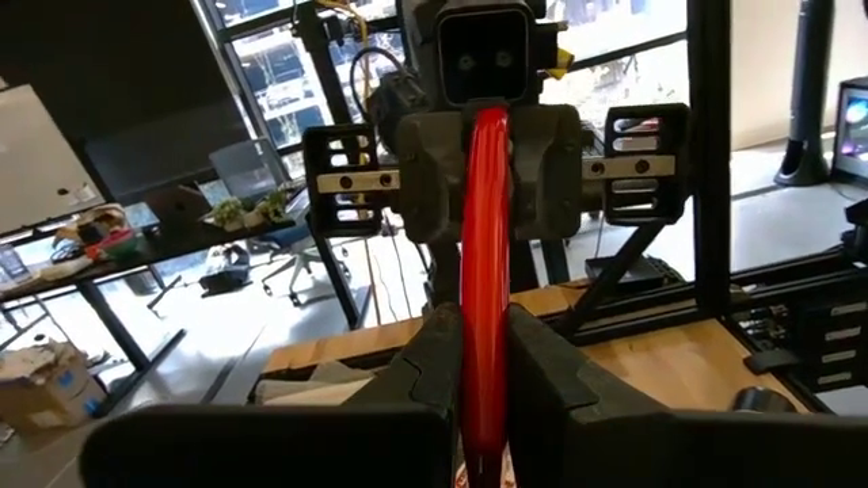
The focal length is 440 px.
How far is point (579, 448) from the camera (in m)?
0.053
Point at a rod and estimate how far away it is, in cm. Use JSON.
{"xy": [484, 231], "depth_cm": 10.3}
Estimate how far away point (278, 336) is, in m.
2.607
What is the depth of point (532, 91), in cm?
21.2
